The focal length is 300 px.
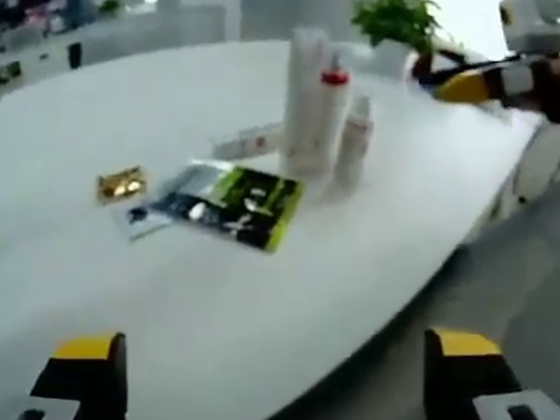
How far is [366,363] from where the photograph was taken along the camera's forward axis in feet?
0.69

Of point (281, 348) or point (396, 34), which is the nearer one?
point (281, 348)

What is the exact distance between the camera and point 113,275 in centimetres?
24.1

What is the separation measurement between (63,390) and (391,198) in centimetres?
38.3

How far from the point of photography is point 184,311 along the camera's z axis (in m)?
0.23

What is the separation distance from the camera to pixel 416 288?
0.27 meters

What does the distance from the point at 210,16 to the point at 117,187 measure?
1.91 m

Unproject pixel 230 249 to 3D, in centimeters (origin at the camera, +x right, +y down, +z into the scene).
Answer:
(-4.7, 3.8, 28.3)

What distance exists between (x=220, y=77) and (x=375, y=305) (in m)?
0.67

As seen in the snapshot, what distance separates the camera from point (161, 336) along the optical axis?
206 millimetres

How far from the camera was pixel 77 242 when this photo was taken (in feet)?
0.86

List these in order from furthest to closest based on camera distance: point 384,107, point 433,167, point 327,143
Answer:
point 384,107, point 433,167, point 327,143

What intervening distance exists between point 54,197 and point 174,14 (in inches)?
67.75

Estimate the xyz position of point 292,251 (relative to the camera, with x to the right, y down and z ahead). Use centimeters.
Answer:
(1.3, 4.0, 29.0)

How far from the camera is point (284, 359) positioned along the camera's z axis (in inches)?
8.10

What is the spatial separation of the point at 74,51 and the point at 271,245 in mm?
2259

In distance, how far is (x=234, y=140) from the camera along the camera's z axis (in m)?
0.40

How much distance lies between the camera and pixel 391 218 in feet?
1.12

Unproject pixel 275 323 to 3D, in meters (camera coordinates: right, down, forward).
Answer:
(-0.003, 0.090, 0.228)

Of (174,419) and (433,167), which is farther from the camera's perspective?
(433,167)

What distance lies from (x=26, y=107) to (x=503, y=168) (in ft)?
3.75

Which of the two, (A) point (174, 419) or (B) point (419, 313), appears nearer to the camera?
(A) point (174, 419)

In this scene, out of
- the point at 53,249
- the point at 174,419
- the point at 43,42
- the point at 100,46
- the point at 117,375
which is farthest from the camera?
the point at 43,42
